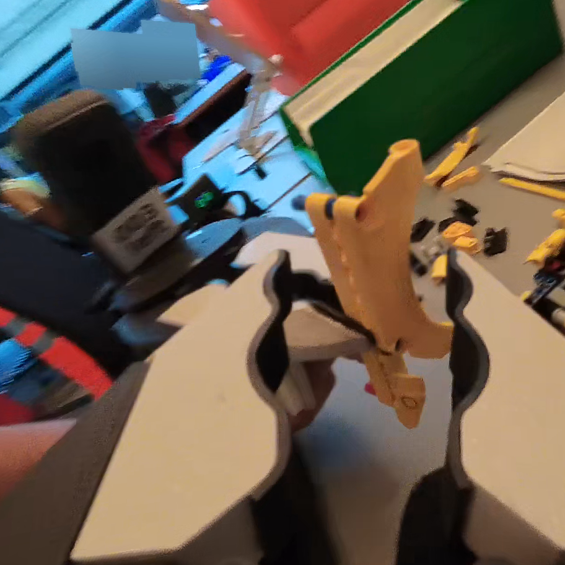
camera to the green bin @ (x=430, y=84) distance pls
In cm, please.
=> 47.1
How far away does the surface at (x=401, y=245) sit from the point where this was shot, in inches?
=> 5.4
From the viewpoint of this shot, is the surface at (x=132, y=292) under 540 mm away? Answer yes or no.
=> yes
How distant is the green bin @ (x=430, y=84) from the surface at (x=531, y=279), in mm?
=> 269
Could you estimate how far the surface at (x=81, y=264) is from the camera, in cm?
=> 135.0
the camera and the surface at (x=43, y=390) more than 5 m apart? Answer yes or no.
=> no
